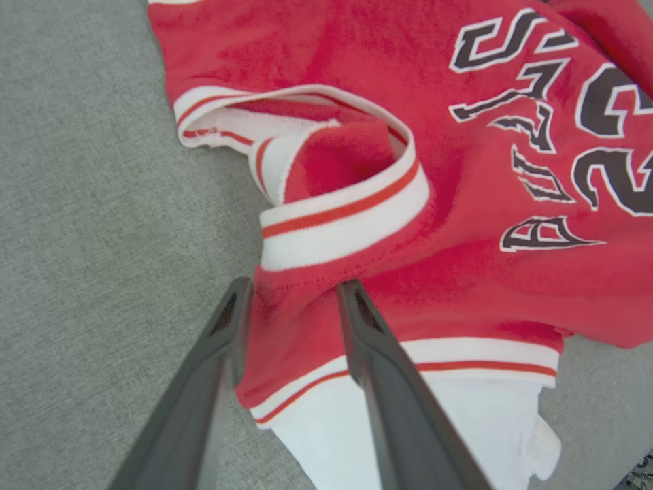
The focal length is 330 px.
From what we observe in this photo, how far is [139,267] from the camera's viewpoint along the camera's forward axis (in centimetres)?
13.1

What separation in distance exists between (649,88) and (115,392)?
0.32m

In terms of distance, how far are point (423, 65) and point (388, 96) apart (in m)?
0.03

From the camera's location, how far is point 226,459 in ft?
0.43

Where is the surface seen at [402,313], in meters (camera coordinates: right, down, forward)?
(0.028, 0.026, 0.133)

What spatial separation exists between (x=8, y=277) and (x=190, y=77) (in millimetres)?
113

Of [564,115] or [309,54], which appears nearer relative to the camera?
[309,54]

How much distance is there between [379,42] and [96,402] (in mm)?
205

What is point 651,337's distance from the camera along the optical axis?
7.31 inches

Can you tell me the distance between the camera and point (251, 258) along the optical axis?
0.14 meters

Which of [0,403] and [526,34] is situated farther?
[526,34]

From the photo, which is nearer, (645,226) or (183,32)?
(183,32)

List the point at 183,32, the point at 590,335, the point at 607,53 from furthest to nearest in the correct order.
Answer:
1. the point at 607,53
2. the point at 590,335
3. the point at 183,32

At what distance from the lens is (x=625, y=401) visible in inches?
8.00

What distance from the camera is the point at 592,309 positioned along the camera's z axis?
16.7 cm

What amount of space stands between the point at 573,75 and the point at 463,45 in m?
0.06

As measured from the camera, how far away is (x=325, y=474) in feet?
0.46

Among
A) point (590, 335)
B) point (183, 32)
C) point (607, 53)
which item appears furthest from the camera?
point (607, 53)

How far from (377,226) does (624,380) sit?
0.20 metres

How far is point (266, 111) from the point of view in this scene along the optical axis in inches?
5.80

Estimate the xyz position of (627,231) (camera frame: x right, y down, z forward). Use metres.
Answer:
(0.156, -0.007, 0.187)

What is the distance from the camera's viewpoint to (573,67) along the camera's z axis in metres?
0.18

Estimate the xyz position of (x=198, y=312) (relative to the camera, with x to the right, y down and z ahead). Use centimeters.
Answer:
(-5.3, 2.8, 13.5)
